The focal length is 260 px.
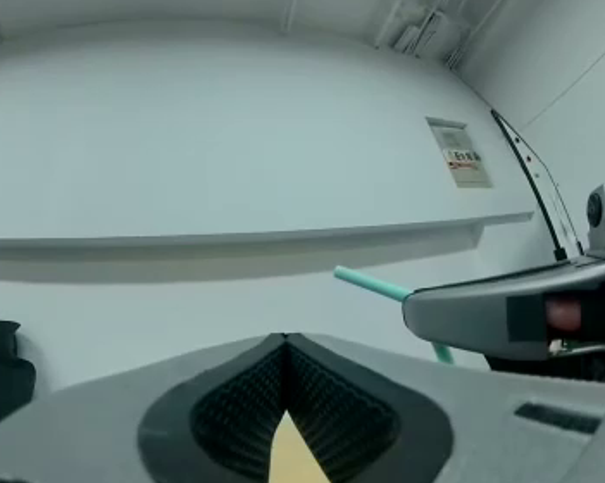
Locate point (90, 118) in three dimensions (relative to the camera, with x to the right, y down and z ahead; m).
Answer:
(-1.041, -0.585, 0.946)

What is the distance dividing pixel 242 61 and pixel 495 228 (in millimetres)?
1965

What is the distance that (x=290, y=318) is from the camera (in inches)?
43.82

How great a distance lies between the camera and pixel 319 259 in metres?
1.24

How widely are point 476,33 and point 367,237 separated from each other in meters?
2.23

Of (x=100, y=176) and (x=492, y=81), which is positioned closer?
(x=100, y=176)

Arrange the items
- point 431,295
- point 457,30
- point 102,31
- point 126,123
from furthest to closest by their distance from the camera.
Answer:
point 457,30 > point 102,31 > point 126,123 > point 431,295

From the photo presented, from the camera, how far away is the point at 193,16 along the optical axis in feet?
4.46

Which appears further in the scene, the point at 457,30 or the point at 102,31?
the point at 457,30

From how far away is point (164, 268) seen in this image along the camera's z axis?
1022 millimetres

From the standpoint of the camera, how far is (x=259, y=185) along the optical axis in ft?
3.57

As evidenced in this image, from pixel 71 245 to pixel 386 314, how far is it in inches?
57.68

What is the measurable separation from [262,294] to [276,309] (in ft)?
0.29

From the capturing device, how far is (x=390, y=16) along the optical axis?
5.023 ft

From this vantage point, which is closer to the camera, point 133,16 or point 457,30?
point 133,16

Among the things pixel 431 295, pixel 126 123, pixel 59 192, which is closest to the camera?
pixel 431 295

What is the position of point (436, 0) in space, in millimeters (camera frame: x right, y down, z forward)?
(1118, -1834, 1428)

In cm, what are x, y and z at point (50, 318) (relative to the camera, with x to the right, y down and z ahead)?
(-104.0, 36.3, 80.6)

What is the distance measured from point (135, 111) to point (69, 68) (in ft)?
2.20

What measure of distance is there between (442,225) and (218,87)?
1449 mm

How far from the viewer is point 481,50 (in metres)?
1.75

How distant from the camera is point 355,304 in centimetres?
121.5

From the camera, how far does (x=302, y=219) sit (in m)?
1.09
